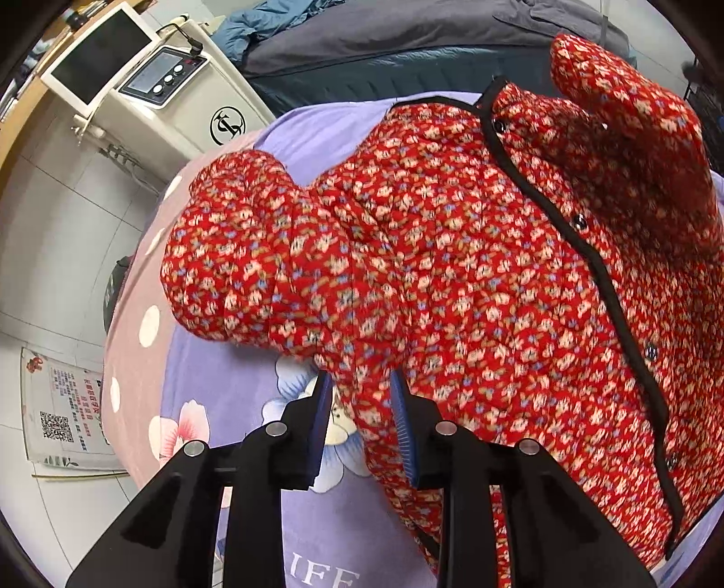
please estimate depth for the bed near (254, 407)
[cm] Roughly 27.8 cm from the viewpoint.
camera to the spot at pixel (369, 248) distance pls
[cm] Its depth is about 25.0 cm.
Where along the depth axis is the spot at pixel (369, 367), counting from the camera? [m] I'd estimate 0.192 m.
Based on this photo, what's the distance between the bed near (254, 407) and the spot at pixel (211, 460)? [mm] Straight line: 238 mm.
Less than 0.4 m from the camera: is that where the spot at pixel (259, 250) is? yes
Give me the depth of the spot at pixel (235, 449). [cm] Estimated at 7.0 cm.
